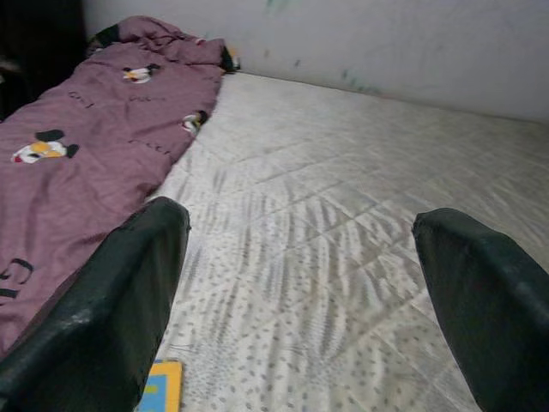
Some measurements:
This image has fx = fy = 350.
From where the picture was taken, the spot at pixel <153, 355> is about 7.9 centimeters away.
A straight line from the spot at pixel <229, 124> to the spot at pixel <127, 27> would be 61.2 centimeters long.
The range offset of the spot at pixel <229, 124> beyond the spot at pixel <3, 239> is 45.0 centimeters.
Looking through the camera, the spot at pixel <82, 144> is about 74.7 centimeters away.
Relative to the camera, the spot at pixel <346, 212> sits at a depth of 72.8 centimeters.
The spot at pixel <256, 105> lies at roughly 110.6 centimeters from the camera.
The spot at pixel <127, 27> is at a depth of 121.9 centimeters.
